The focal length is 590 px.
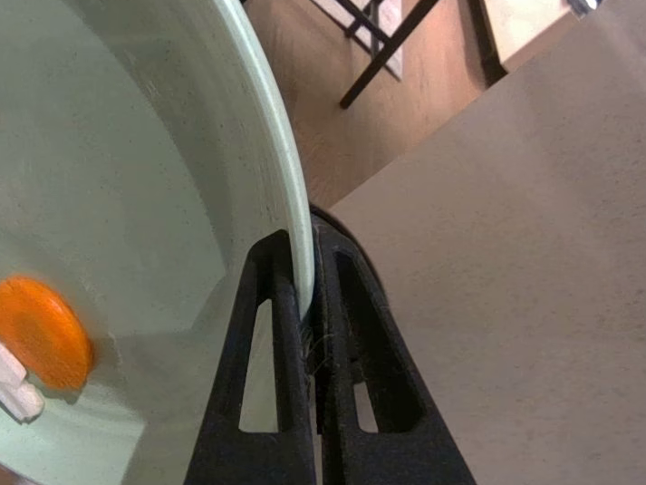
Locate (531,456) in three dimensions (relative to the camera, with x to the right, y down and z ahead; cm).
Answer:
(14.9, 15.6, 43.6)

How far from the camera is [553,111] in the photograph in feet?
2.038

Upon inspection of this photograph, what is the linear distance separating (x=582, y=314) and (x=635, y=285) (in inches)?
1.67

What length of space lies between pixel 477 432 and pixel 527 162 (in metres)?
0.281

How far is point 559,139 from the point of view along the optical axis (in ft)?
1.960

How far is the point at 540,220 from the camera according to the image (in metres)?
0.562

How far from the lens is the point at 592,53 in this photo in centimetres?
57.6

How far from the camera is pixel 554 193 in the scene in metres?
0.566

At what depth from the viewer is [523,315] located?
0.517m

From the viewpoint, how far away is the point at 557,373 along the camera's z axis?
459 millimetres

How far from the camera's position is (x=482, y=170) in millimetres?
659

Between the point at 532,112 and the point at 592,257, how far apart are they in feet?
0.657

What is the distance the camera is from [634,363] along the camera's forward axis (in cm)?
42.0

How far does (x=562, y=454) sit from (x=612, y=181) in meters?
0.235

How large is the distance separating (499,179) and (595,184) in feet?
0.374

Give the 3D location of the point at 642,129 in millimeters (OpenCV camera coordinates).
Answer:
(264, -94, 526)

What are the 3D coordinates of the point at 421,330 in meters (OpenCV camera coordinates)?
(0.096, 0.089, 0.601)
